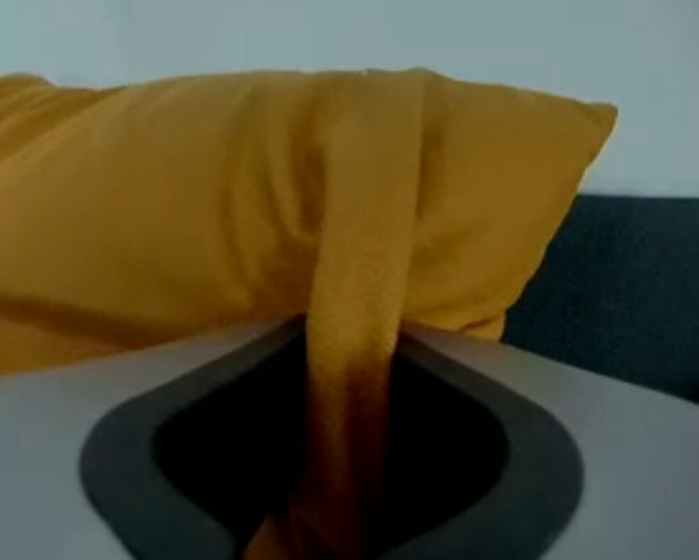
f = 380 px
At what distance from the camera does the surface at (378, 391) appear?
10.4 centimeters.
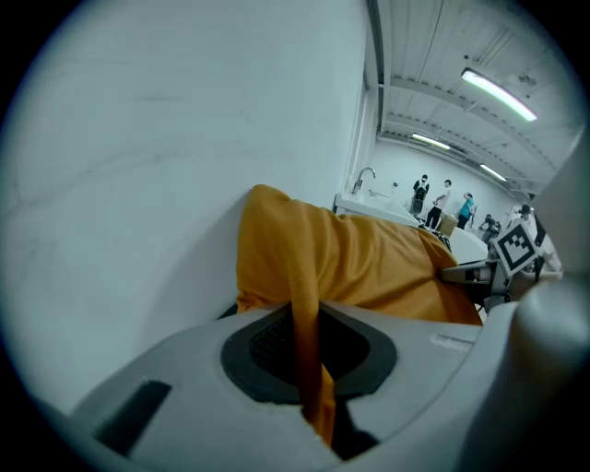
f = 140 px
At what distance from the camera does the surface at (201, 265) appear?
19.0 centimeters.
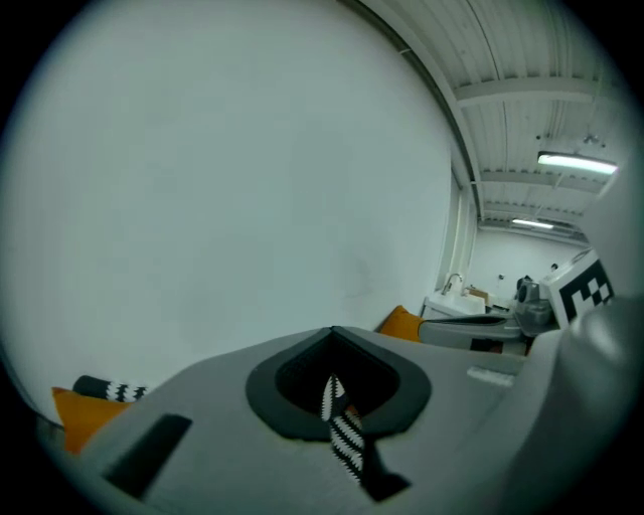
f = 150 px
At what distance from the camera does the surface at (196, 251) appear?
26.8 centimeters.
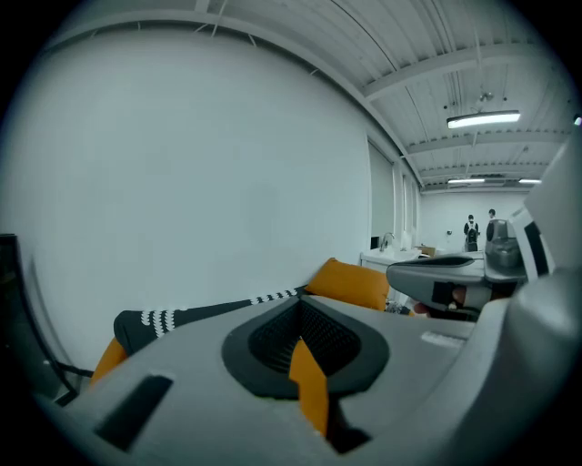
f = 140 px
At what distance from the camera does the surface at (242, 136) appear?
66.9 centimeters.
